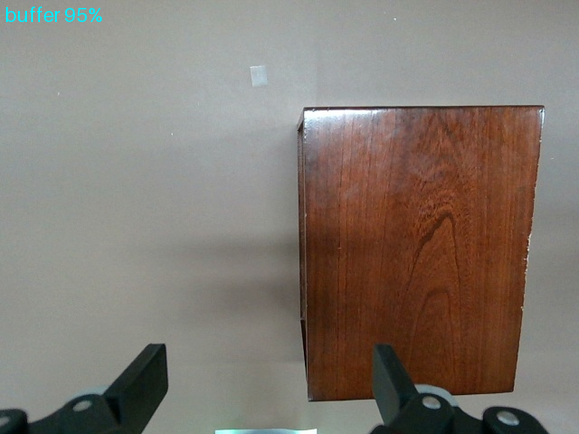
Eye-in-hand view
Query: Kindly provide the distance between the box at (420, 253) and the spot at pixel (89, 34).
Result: 569mm
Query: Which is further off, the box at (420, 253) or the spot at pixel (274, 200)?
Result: The spot at pixel (274, 200)
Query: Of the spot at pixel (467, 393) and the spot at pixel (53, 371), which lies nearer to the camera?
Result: The spot at pixel (467, 393)
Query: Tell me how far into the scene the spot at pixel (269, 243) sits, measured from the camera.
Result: 595mm
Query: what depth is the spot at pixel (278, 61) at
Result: 543mm
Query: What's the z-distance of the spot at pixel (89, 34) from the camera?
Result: 527mm
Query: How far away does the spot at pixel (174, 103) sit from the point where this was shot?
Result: 549mm
